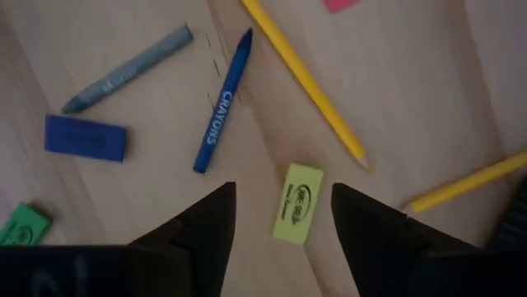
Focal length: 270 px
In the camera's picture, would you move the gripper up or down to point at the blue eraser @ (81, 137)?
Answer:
up
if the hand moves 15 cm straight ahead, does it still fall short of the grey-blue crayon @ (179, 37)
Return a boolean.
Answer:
False
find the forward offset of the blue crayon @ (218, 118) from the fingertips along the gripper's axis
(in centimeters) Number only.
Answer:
5.4
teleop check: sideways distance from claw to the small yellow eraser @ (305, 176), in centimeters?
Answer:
1.4 right
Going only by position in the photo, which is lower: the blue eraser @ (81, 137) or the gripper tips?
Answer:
The gripper tips
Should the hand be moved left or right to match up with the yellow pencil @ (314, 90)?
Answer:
right
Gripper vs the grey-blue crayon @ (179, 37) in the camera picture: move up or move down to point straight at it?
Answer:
up
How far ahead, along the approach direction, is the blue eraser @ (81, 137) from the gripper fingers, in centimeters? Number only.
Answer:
5.0
